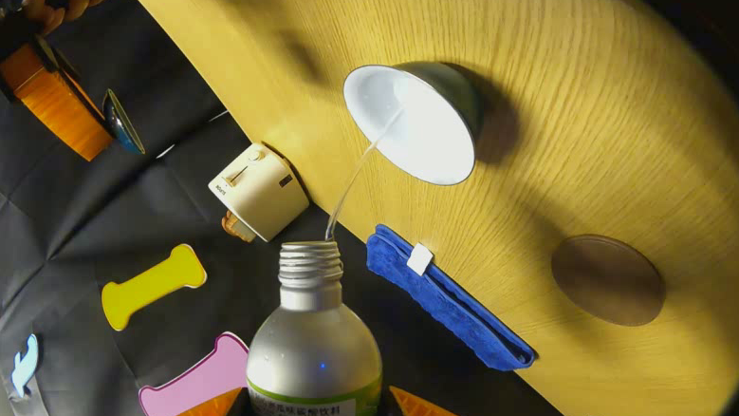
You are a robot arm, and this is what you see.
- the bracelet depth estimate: not in the image
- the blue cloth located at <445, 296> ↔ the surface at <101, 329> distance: 742mm
